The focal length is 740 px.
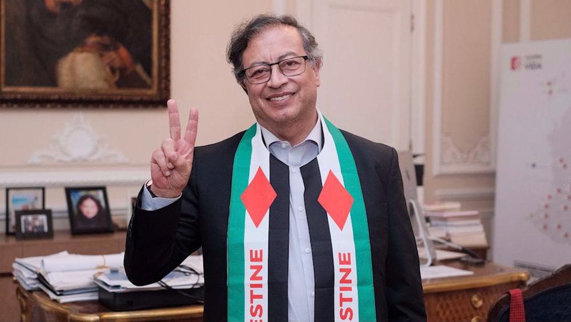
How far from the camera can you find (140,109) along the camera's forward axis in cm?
448

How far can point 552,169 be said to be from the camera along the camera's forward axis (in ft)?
16.6

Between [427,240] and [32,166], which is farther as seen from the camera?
[32,166]

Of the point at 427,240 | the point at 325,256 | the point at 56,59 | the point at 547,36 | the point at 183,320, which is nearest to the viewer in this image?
the point at 325,256

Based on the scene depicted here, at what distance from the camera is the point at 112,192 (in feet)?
14.5

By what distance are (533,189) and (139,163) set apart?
2.71 meters

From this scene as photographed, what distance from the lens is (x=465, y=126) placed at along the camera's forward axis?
5715 millimetres

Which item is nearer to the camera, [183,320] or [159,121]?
[183,320]

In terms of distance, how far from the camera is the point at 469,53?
5668mm

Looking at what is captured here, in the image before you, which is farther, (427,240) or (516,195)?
(516,195)

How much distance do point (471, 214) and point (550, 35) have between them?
2.60 metres

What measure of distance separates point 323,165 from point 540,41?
11.9 feet

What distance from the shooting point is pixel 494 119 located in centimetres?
573

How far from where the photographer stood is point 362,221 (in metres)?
1.98

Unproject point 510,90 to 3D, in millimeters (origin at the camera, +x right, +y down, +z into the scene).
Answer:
(1612, -504, 5316)

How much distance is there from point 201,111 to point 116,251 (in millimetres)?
1147

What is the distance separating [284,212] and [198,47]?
292 centimetres

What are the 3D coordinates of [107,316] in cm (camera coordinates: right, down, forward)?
(-55, 48, 228)

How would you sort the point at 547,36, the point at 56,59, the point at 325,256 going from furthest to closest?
the point at 547,36 > the point at 56,59 > the point at 325,256

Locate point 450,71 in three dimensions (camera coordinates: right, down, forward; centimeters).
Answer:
(125, -68, 561)

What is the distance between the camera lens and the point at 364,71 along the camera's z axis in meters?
5.25

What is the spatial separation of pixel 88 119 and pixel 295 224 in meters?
2.72

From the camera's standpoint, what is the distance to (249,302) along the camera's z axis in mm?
1905
